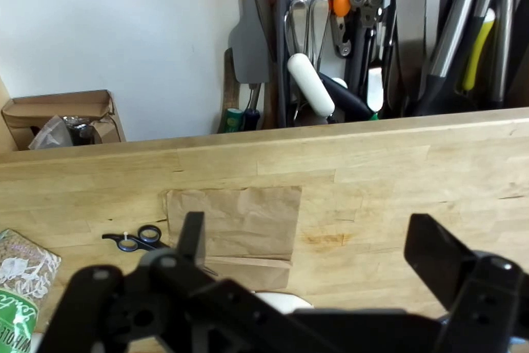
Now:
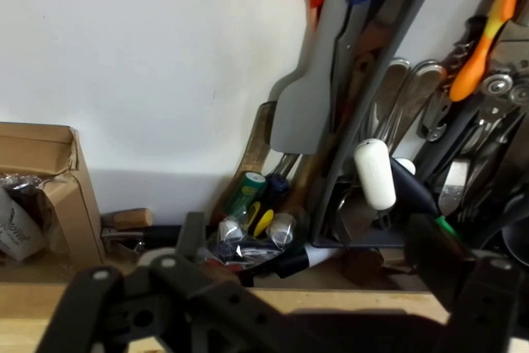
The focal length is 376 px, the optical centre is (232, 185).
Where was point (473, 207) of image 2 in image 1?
[402, 109]
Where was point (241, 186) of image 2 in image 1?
[226, 119]
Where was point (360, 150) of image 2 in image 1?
[289, 62]
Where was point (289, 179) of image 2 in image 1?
[259, 108]
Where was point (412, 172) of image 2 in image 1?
[343, 85]
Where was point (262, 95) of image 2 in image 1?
[223, 44]
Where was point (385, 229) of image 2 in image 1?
hidden
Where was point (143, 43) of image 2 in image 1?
[144, 20]
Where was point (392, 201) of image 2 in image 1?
[332, 106]
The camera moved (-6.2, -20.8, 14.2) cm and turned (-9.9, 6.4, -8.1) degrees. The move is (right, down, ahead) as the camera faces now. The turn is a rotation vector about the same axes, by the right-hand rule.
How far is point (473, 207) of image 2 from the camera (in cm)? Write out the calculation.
Match in image 1: (402, 109)
Lens distortion: small
Corrected for the turn = (402, 109) rotated by (9.9, -6.4, 8.1) degrees = (373, 66)
Shift in y = 66 - 207 = -141 px
Pixels from centre = 66 - 185 = -119 px
Depth = (focal length * move down - pixels from centre * move ahead) / shift = (376 * (-20.8) - (-119) * 14.2) / (-141) = (-7820.8 - (-1689.8)) / (-141) = -6131 / (-141) = 43.5 cm
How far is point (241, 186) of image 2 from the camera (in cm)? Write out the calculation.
Match in image 1: (226, 119)
Lens distortion: small
Corrected for the turn = (226, 119) rotated by (9.9, -6.4, 8.1) degrees = (197, 45)
Shift in y = 45 - 186 = -141 px
Pixels from centre = 45 - 185 = -140 px
Depth = (focal length * move down - pixels from centre * move ahead) / shift = (376 * (-20.8) - (-140) * 14.2) / (-141) = (-7820.8 - (-1988)) / (-141) = -5832.8 / (-141) = 41.4 cm
